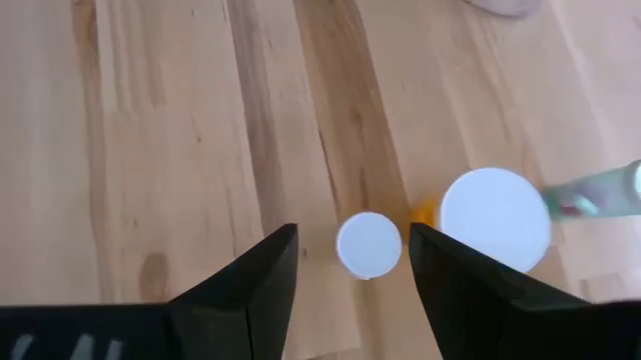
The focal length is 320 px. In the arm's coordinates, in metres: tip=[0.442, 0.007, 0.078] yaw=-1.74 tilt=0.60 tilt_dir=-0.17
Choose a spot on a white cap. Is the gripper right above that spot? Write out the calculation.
White cap: pixel (368, 239)
Going straight down, the gripper lands at: (353, 238)
Gap right in the picture ≈ 0.006 m
Gap up in the picture ≈ 0.000 m
Picture right, in the arm's axes = (cos(yaw), sin(yaw)) = (cos(-1.74), sin(-1.74)) = (-0.168, -0.986)
Picture up, in the arm's axes = (-sin(yaw), cos(yaw)) = (0.986, -0.168)
Move = gap right × picture right + gap up × picture up = 0.006 × (-0.168, -0.986) + 0.000 × (0.986, -0.168) = (-0.001, -0.006) m
Target = tip + move = (0.442, 0.007) + (-0.001, -0.006) = (0.441, 0.001) m
Distance to move = √((-0.001)² + (-0.006)²) = 0.006 m
Lined up (within 0.02 m)? 0.006 < 0.02, so yes
